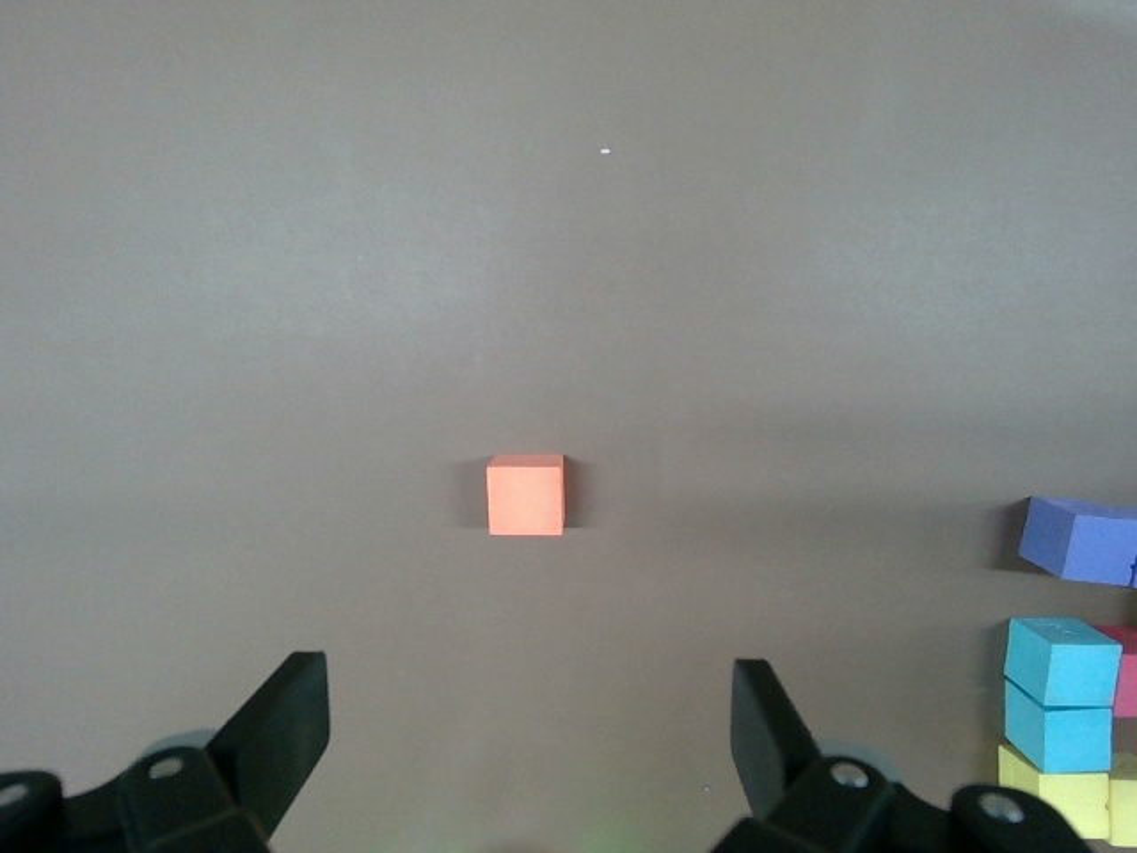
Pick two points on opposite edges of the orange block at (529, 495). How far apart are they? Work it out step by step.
Physical span ≈ 6.4 cm
Opposite edges: (487, 495), (564, 495)
Span in the image = 564 - 487 = 77 px
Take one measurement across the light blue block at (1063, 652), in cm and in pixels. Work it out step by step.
Physical span ≈ 8.0 cm
Opposite edges: (1063, 617), (1063, 706)
Span in the image = 706 - 617 = 89 px
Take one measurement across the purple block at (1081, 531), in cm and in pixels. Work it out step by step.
Physical span ≈ 7.1 cm
Opposite edges: (1076, 580), (1085, 501)
Span in the image = √((1085 - 1076)² + (580 - 501)²) = 80 px
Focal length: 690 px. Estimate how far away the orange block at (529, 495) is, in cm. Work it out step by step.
Depth = focal length × physical span / span in the image = 690 × 6.4 / 77 = 57.4 cm
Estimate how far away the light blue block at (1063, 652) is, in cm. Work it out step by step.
Depth = focal length × physical span / span in the image = 690 × 8.0 / 89 = 62.0 cm
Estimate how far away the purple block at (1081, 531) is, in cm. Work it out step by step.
Depth = focal length × physical span / span in the image = 690 × 7.1 / 80 = 61.2 cm
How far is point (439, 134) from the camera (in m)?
0.594
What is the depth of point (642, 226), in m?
0.603
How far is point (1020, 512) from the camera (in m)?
0.638
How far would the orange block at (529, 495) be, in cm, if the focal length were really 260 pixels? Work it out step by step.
Depth = focal length × physical span / span in the image = 260 × 6.4 / 77 = 21.6 cm
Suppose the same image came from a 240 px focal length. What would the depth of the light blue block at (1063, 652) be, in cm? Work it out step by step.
Depth = focal length × physical span / span in the image = 240 × 8.0 / 89 = 21.6 cm
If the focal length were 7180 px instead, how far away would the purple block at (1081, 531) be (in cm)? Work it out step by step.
Depth = focal length × physical span / span in the image = 7180 × 7.1 / 80 = 637.2 cm
